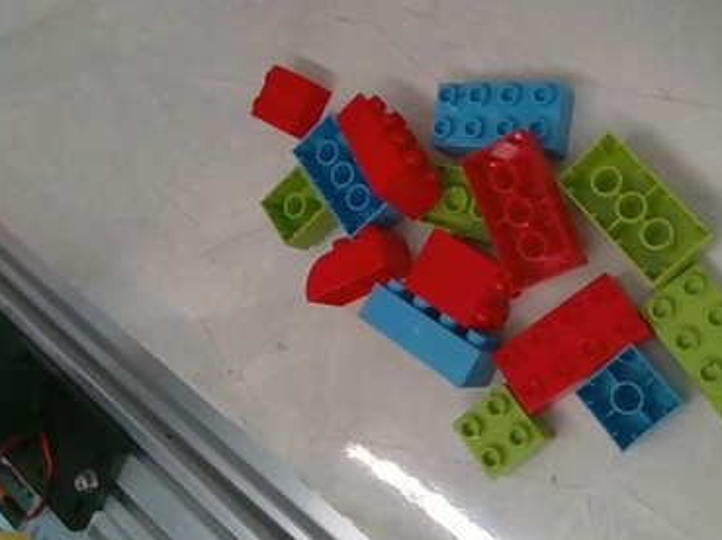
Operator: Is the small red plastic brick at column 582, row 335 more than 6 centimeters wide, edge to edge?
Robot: No
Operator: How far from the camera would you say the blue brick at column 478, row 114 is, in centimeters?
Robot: 36.4
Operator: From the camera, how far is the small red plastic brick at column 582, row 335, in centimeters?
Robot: 33.0
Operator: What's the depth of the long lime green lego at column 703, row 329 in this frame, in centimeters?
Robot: 31.6
